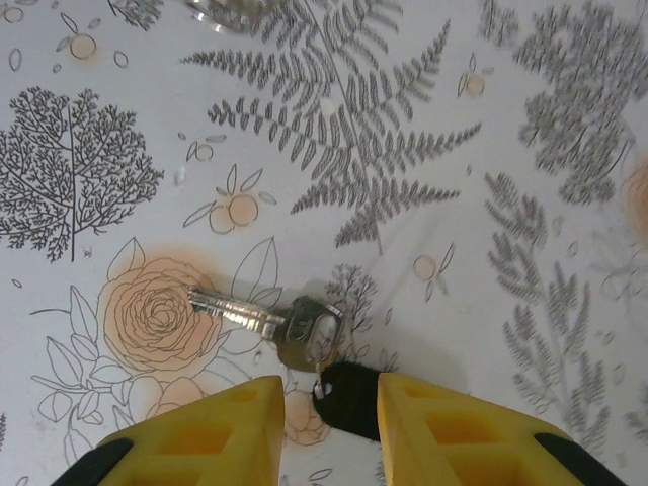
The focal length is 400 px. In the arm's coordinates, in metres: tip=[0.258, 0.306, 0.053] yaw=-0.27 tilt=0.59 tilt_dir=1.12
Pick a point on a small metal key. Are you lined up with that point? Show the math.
Small metal key: at (265, 319)
Going straight down, the gripper lands at: (316, 366)
Error right in the image ≈ -0.017 m
Error up in the image ≈ 0.015 m
Image right, in the arm's axes = (cos(yaw), sin(yaw)) = (cos(-0.27), sin(-0.27)) = (0.964, -0.267)
Image up, in the arm's axes = (-sin(yaw), cos(yaw)) = (0.267, 0.964)
Move = error right × image right + error up × image up = -0.017 × (0.964, -0.267) + 0.015 × (0.267, 0.964) = (-0.012, 0.019) m
Target = tip + move = (0.258, 0.306) + (-0.012, 0.019) = (0.246, 0.325) m
Length of the move = √((-0.012)² + 0.019²) = 0.022 m
Lined up (within 0.02 m)? 0.022 ≥ 0.02, so no
